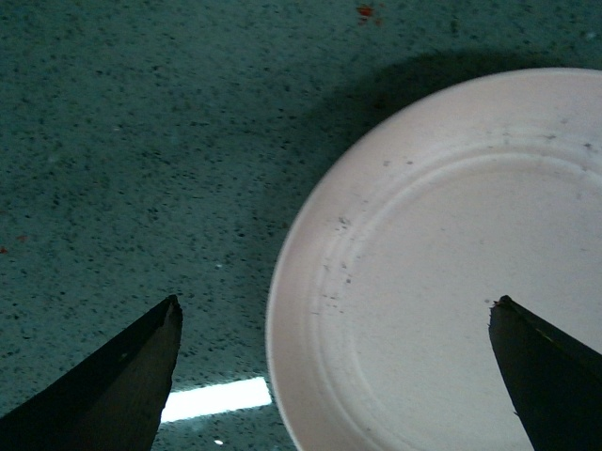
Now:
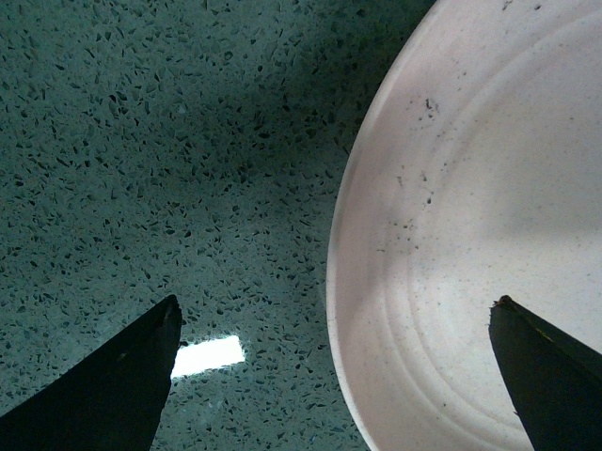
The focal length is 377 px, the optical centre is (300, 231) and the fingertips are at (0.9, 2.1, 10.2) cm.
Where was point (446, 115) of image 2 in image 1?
[355, 226]
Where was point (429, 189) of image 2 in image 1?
[347, 273]
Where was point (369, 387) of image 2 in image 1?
[304, 409]
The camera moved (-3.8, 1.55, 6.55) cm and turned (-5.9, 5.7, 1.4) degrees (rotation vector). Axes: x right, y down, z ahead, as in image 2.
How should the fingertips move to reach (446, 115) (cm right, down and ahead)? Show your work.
Match in image 1: (355, 226)
Lens distortion: small
With the camera's turn undone = (355, 226) rotated by (5.9, -5.7, -1.4) degrees = (317, 186)
Disparity in x = 317 - 446 = -129 px
Pixels from centre = 317 - 300 = 17 px
Depth = (focal length × move right - pixels from centre × move ahead) / disparity = (377 × (-3.8) - 17 × 6.55) / (-129) = (-1432.6 - 111.35) / (-129) = -1543.95 / (-129) = 12.0 cm
Right of the camera = (x - centre x) × depth / focal length = (446 - 300) × 12.0 / 377 = 4.6 cm
Down from the camera = (y - centre y) × depth / focal length = (115 - 231) × 12.0 / 377 = -3.7 cm
Offset = (right, down, depth) - fingertips = (4.6, -3.7, 12.0) - (0.9, 2.1, 10.2) = (3.7, -5.8, 1.8) cm
If I closed now, would that point be between the fingertips? no
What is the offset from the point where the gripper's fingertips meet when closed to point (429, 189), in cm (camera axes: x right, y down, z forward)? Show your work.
Match in image 1: (347, 273)
Lens distortion: small
With the camera's turn undone = (347, 273) rotated by (5.9, -5.7, -1.4) degrees = (310, 233)
Disparity in x = 310 - 429 = -119 px
Pixels from centre = 310 - 300 = 10 px
Depth = (focal length × move right - pixels from centre × move ahead) / disparity = (377 × (-3.8) - 10 × 6.55) / (-119) = (-1432.6 - 65.5) / (-119) = -1498.1 / (-119) = 12.6 cm
Right of the camera = (x - centre x) × depth / focal length = (429 - 300) × 12.6 / 377 = 4.3 cm
Down from the camera = (y - centre y) × depth / focal length = (189 - 231) × 12.6 / 377 = -1.4 cm
Offset = (right, down, depth) - fingertips = (4.3, -1.4, 12.6) - (0.9, 2.1, 10.2) = (3.4, -3.5, 2.4) cm
If I closed now, would that point be between the fingertips? no
